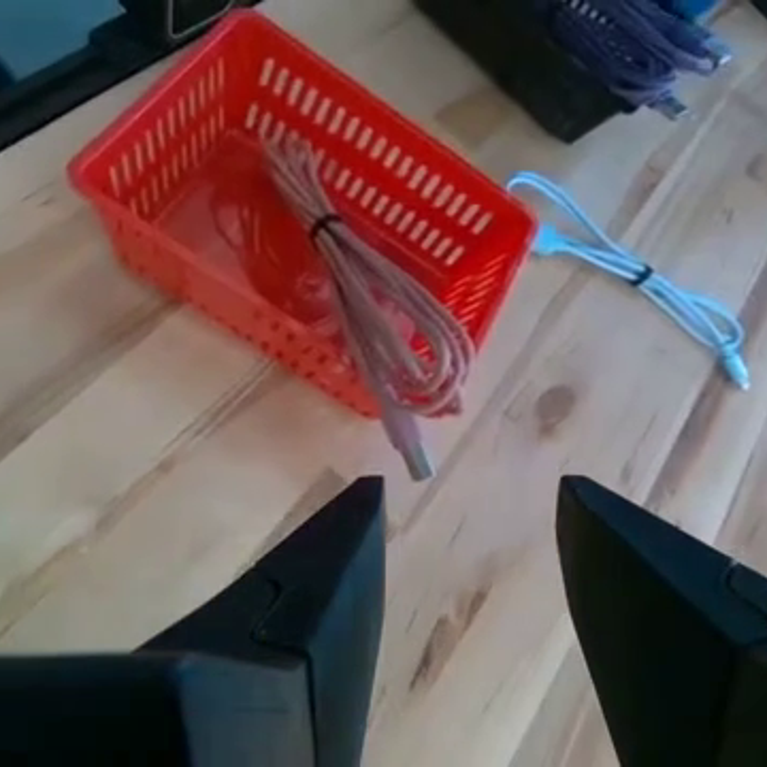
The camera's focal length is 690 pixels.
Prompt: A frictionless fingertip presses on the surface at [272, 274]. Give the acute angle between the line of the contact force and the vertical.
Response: 1°

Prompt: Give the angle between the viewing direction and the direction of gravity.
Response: 29°

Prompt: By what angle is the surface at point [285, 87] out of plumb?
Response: 10°

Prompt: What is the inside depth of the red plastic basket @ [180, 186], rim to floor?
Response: 0.06m

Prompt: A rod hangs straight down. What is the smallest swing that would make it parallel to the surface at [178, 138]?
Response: 10°

